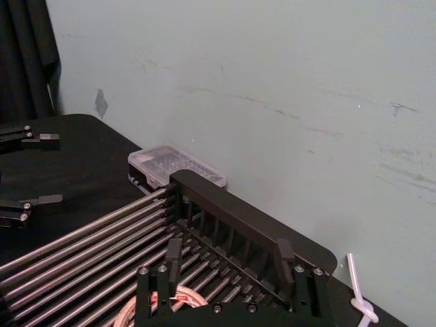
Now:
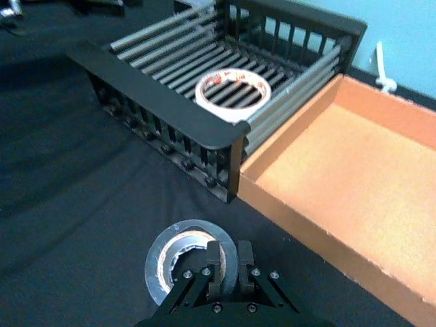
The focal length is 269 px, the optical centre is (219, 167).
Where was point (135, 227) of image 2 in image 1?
out of view
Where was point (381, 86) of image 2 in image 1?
[360, 313]
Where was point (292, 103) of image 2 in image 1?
out of view
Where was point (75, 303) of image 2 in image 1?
out of view
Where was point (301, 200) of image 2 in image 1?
out of view
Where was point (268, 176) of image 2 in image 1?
out of view
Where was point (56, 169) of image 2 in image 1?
out of view
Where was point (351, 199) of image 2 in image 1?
out of view
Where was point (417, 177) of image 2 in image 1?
out of view
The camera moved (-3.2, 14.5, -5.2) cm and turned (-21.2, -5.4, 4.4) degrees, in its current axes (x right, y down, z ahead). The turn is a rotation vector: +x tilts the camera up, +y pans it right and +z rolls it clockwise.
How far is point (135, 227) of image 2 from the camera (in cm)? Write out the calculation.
Match in image 1: out of view, so can't triangulate
Depth ≈ 23.9 cm
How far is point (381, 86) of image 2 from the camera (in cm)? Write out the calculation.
Match in image 1: (360, 313)
Lens distortion: small
Corrected for the turn = (360, 313) rotated by (21.2, 5.4, -4.4) degrees = (383, 195)
Shift in y = 195 - 86 = 109 px
Pixels from centre = 195 - 167 = 28 px
Depth = (focal length · move down - pixels from centre · move ahead) / shift = (269 · 14.5 - 28 · (-5.2)) / 109 = (3900.5 - (-145.6)) / 109 = 4046.1 / 109 = 37.1 cm
